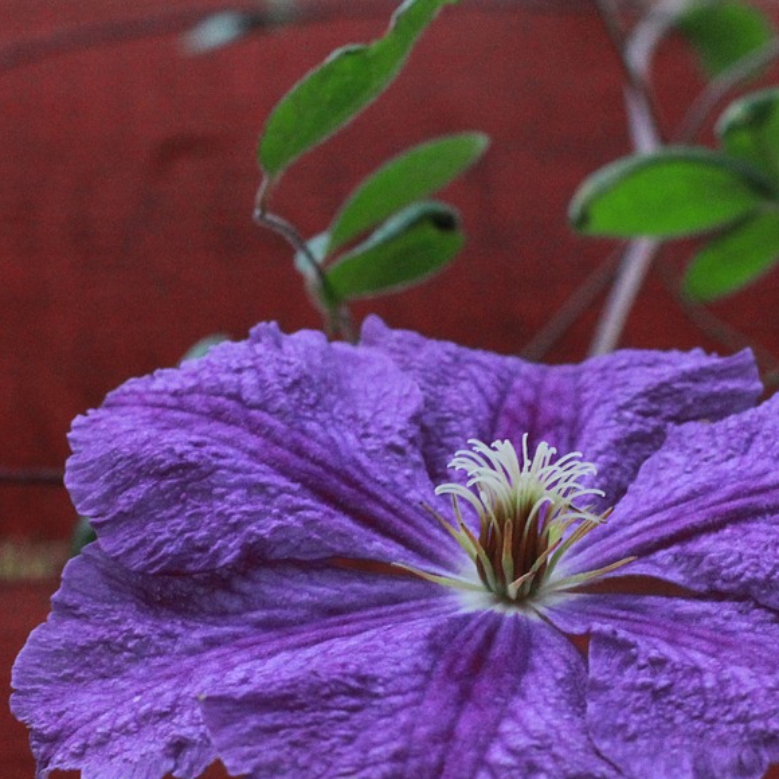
How far should the jaws open to grab the small white flower center located at x=516, y=520 in inches?

0.7 in.

What distance separates the purple flower located at x=494, y=602 from the camera in inches?

8.1 in.

